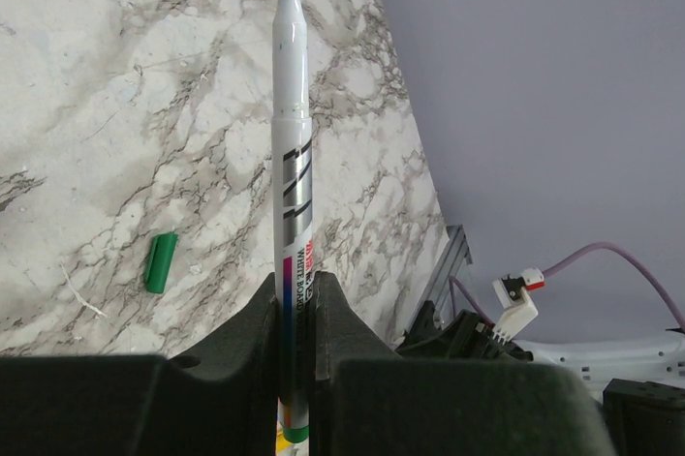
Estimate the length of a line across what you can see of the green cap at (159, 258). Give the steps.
True span ≈ 4.0 cm
Opposite edges: (151, 292), (166, 233)
Apparent span = √((166 - 151)² + (292 - 233)²) = 61 px
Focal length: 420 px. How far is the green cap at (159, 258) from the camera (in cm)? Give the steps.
Depth = focal length × true span / apparent span = 420 × 4.0 / 61 = 27.5 cm
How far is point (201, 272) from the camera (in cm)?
31.7
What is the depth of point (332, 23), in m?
0.502
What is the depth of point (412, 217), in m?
0.646
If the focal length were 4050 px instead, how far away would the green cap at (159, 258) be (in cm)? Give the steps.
Depth = focal length × true span / apparent span = 4050 × 4.0 / 61 = 265.6 cm
